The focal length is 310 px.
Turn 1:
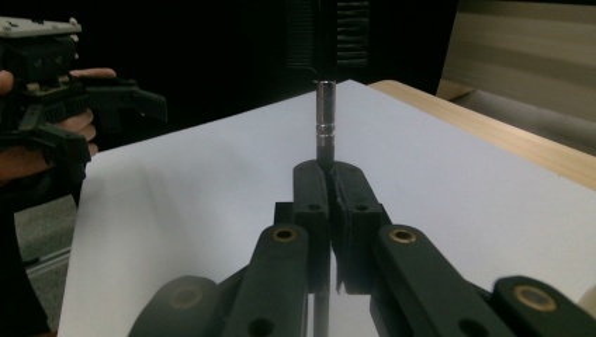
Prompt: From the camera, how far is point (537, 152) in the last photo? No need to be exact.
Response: I'd say 399 millimetres.

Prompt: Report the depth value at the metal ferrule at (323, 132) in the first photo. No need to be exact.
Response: About 97 millimetres from the camera.

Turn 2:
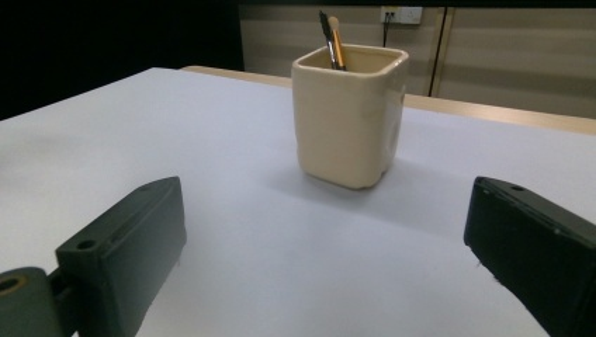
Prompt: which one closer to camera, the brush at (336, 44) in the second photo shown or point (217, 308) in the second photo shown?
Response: Point (217, 308) in the second photo shown.

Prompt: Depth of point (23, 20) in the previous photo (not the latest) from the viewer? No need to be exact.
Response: I'd estimate 273 millimetres.

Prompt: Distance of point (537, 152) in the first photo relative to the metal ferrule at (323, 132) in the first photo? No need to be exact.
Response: Somewhere around 433 millimetres.

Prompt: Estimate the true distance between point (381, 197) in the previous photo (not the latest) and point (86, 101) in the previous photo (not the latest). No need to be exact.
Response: Roughly 319 millimetres in a straight line.

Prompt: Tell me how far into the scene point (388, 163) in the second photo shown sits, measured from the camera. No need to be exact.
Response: It's roughly 292 millimetres from the lens.

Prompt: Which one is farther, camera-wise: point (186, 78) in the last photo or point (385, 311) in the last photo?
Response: Looks like point (186, 78) in the last photo.

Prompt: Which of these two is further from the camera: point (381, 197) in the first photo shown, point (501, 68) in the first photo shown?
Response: Point (501, 68) in the first photo shown is more distant.

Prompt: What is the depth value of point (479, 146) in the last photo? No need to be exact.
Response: I'd say 333 millimetres.

